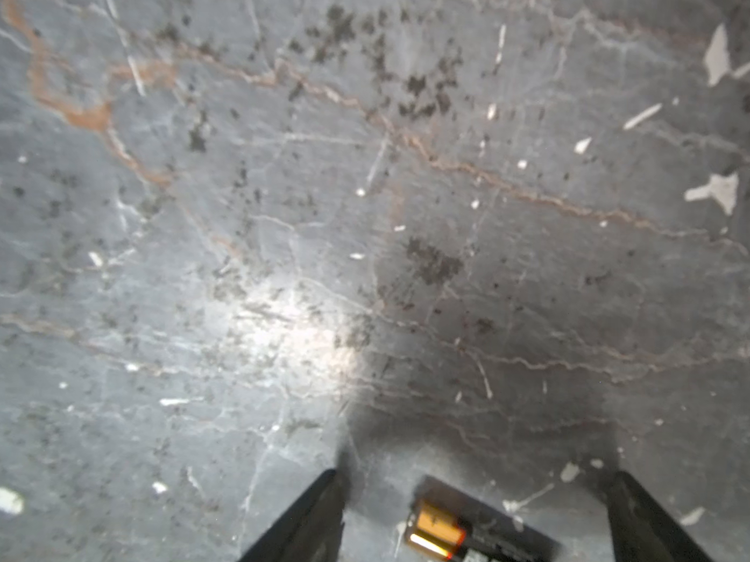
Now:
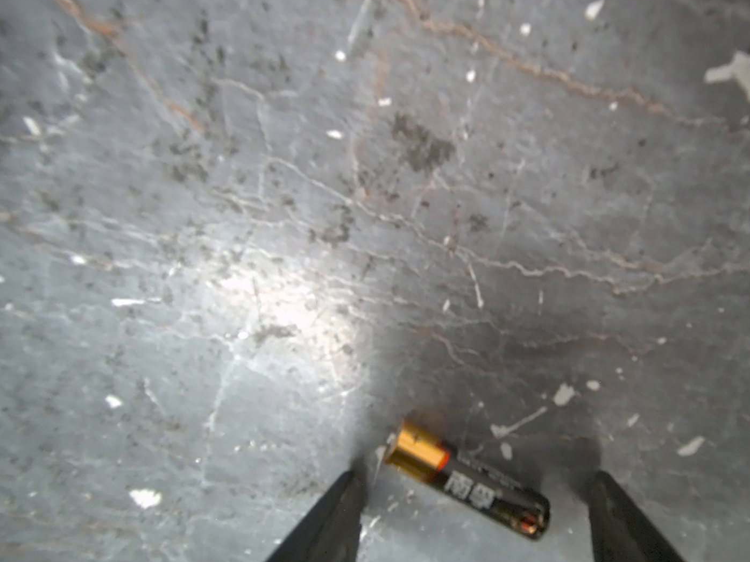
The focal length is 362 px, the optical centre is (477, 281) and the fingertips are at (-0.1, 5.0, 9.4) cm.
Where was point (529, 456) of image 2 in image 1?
[539, 528]
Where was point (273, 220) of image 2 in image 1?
[302, 329]
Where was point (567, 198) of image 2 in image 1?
[566, 302]
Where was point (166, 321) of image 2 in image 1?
[207, 417]
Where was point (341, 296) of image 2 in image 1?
[364, 392]
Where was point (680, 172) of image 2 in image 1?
[667, 277]
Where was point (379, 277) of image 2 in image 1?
[397, 374]
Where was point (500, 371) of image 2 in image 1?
[510, 453]
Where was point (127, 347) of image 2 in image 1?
[173, 440]
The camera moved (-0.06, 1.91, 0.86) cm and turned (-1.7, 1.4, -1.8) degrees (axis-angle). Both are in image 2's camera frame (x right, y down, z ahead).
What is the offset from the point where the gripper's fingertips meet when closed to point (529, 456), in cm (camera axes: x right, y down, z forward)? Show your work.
Same point in image 1: (539, 528)
Lens distortion: small, but non-square pixels can throw off triangulation
Depth by eye ≈ 9.4 cm
Right of the camera ≈ 1.4 cm
Down from the camera ≈ 4.2 cm
Offset = (right, down, depth) - fingertips = (1.4, 4.2, 9.4) - (-0.1, 5.0, 9.4) = (1.5, -0.8, 0.0) cm
Between the fingers? yes
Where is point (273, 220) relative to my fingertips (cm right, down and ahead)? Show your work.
Same point in image 1: (302, 329)
Lens distortion: small
Corrected for the turn = (302, 329) rotated by (1.7, -1.4, 1.8) degrees = (290, 313)
Shift in y = 313 - 220 = 93 px
Pixels from centre = 313 - 281 = 32 px
Depth = (focal length × move down - pixels from centre × move ahead) / shift = (362 × 1.91 - 32 × 0.86) / 93 = (691.42 - 27.52) / 93 = 663.9 / 93 = 7.1 cm
Right of the camera = (x - centre x) × depth / focal length = (273 - 477) × 7.1 / 362 = -4.0 cm
Down from the camera = (y - centre y) × depth / focal length = (220 - 281) × 7.1 / 362 = -1.2 cm
Offset = (right, down, depth) - fingertips = (-4.0, -1.2, 7.1) - (-0.1, 5.0, 9.4) = (-3.9, -6.2, -2.3) cm
Between the fingers? no
